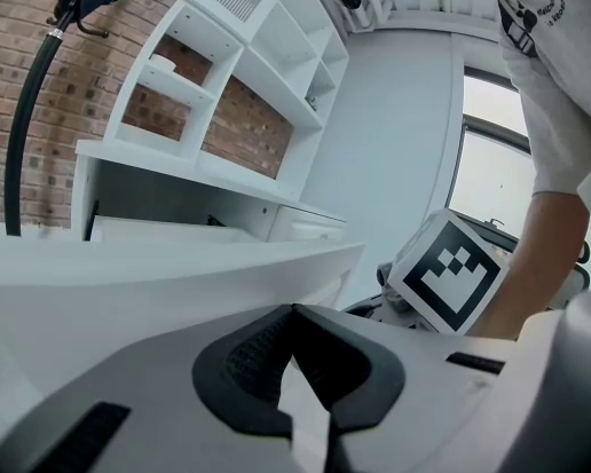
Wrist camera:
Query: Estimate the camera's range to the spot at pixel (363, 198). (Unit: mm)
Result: Approximately 1195 mm.
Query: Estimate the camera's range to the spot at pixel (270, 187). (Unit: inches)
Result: About 46.9 in.
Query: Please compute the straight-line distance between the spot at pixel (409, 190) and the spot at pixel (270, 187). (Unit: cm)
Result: 96.6 cm or so.
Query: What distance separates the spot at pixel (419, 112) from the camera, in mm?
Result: Its depth is about 949 mm.
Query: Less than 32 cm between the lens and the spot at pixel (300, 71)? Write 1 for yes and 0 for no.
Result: 0
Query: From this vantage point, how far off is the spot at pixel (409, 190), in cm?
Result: Depth: 104.2 cm.
